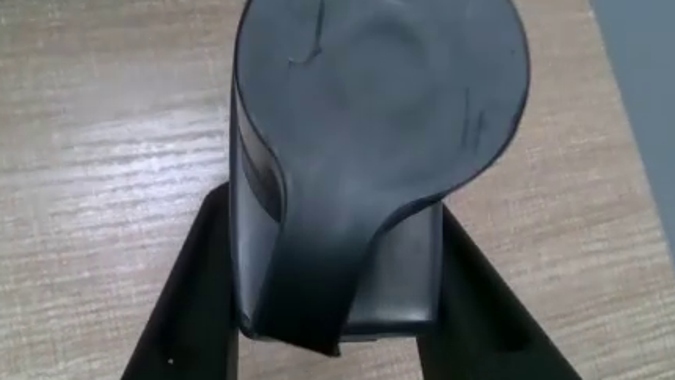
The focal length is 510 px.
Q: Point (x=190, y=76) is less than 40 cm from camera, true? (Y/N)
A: Y
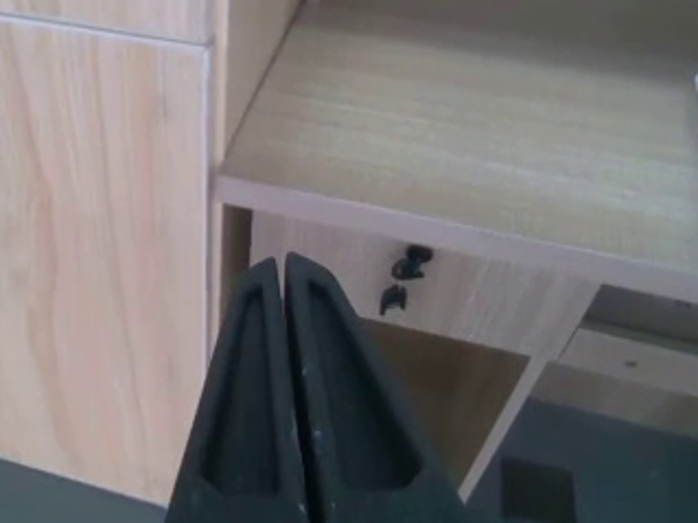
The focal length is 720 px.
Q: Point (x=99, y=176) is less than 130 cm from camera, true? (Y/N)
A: Y
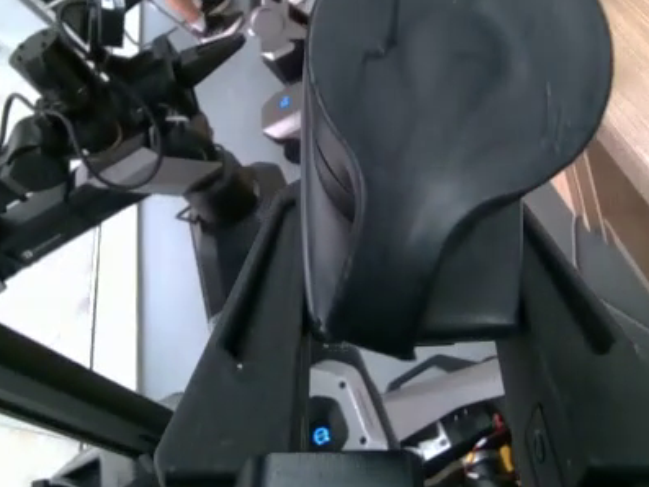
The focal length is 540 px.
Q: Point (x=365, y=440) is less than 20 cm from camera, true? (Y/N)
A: N
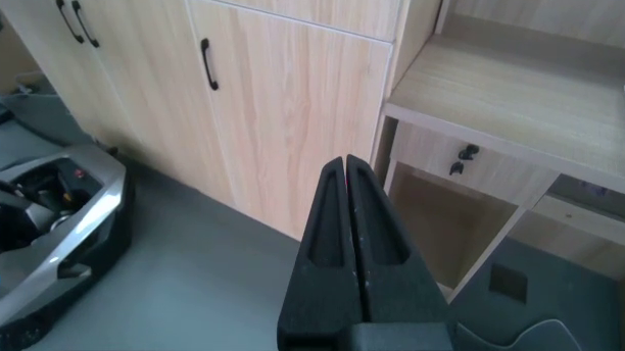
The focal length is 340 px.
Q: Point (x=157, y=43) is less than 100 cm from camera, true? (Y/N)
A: Y
